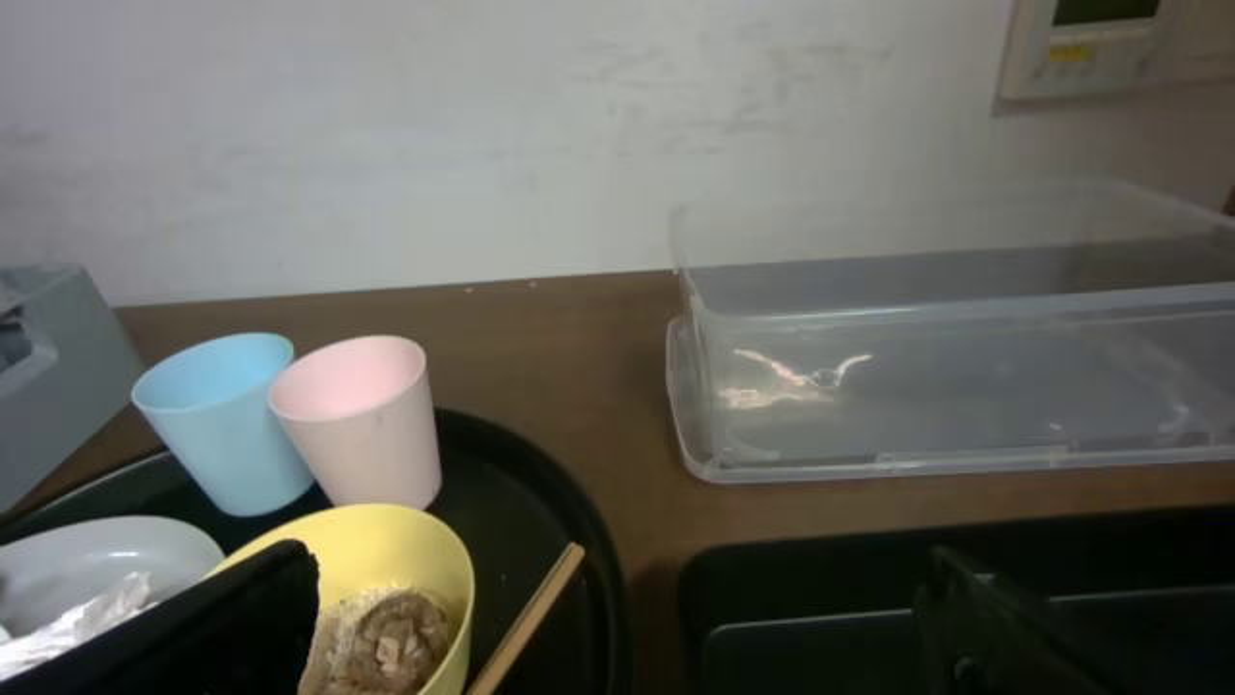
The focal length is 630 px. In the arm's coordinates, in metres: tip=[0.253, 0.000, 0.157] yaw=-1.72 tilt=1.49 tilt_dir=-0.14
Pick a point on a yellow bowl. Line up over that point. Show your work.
Yellow bowl: pixel (379, 543)
Where the gripper would land: below the image
Error right in the image ≈ -0.118 m
Error up in the image ≈ 0.136 m
Image right, in the arm's axes = (cos(yaw), sin(yaw)) = (cos(-1.72), sin(-1.72)) = (-0.149, -0.989)
Image up, in the arm's axes = (-sin(yaw), cos(yaw)) = (0.989, -0.149)
Move = error right × image right + error up × image up = -0.118 × (-0.149, -0.989) + 0.136 × (0.989, -0.149) = (0.152, 0.096) m
New position = tip + move = (0.253, 0.000) + (0.152, 0.096) = (0.405, 0.096) m
Distance to move = √(0.152² + 0.096²) = 0.180 m
Lined up before moving (within 0.02 m)? 0.180 ≥ 0.02, so no
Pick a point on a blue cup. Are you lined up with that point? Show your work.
Blue cup: pixel (234, 441)
Where the gripper would land: below the image
Error right in the image ≈ -0.204 m
Error up in the image ≈ 0.188 m
Image right, in the arm's axes = (cos(yaw), sin(yaw)) = (cos(-1.72), sin(-1.72)) = (-0.149, -0.989)
Image up, in the arm's axes = (-sin(yaw), cos(yaw)) = (0.989, -0.149)
Move = error right × image right + error up × image up = -0.204 × (-0.149, -0.989) + 0.188 × (0.989, -0.149) = (0.216, 0.174) m
New position = tip + move = (0.253, 0.000) + (0.216, 0.174) = (0.469, 0.174) m
Distance to move = √(0.216² + 0.174²) = 0.277 m
Lined up (within 0.02 m)? 0.277 ≥ 0.02, so no
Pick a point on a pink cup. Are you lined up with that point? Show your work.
Pink cup: pixel (354, 450)
Where the gripper would land: below the image
Error right in the image ≈ -0.132 m
Error up in the image ≈ 0.168 m
Image right, in the arm's axes = (cos(yaw), sin(yaw)) = (cos(-1.72), sin(-1.72)) = (-0.149, -0.989)
Image up, in the arm's axes = (-sin(yaw), cos(yaw)) = (0.989, -0.149)
Move = error right × image right + error up × image up = -0.132 × (-0.149, -0.989) + 0.168 × (0.989, -0.149) = (0.186, 0.106) m
New position = tip + move = (0.253, 0.000) + (0.186, 0.106) = (0.439, 0.106) m
Distance to move = √(0.186² + 0.106²) = 0.214 m
Lined up (within 0.02 m)? 0.214 ≥ 0.02, so no
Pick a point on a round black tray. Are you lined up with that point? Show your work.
Round black tray: pixel (512, 502)
Where the gripper would land: below the image
Error right in the image ≈ -0.068 m
Error up in the image ≈ 0.187 m
Image right, in the arm's axes = (cos(yaw), sin(yaw)) = (cos(-1.72), sin(-1.72)) = (-0.149, -0.989)
Image up, in the arm's axes = (-sin(yaw), cos(yaw)) = (0.989, -0.149)
Move = error right × image right + error up × image up = -0.068 × (-0.149, -0.989) + 0.187 × (0.989, -0.149) = (0.195, 0.039) m
New position = tip + move = (0.253, 0.000) + (0.195, 0.039) = (0.448, 0.039) m
Distance to move = √(0.195² + 0.039²) = 0.199 m
Lined up (within 0.02 m)? 0.199 ≥ 0.02, so no
